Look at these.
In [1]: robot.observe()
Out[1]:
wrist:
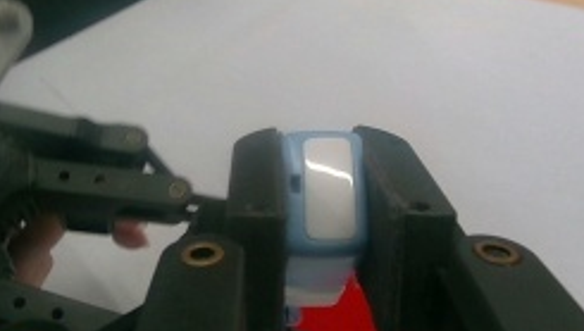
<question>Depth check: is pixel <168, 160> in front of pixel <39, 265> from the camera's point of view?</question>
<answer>nope</answer>
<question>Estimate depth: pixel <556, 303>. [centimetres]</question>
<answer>6 centimeters</answer>
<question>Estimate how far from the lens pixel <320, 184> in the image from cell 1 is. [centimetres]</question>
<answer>9 centimeters</answer>
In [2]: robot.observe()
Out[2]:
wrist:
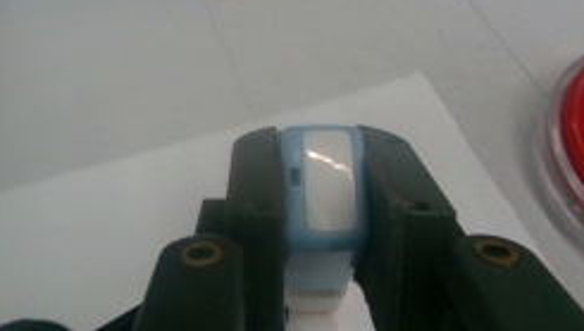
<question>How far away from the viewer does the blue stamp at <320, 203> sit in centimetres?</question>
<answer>9 centimeters</answer>
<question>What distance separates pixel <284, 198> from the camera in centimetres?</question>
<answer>8 centimeters</answer>
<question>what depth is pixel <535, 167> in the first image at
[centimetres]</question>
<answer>27 centimeters</answer>
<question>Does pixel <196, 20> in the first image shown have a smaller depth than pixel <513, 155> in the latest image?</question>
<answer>nope</answer>
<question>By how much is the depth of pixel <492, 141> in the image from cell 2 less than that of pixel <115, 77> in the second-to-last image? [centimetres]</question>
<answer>25 centimeters</answer>
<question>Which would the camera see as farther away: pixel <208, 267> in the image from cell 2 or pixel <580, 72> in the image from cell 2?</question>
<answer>pixel <580, 72> in the image from cell 2</answer>
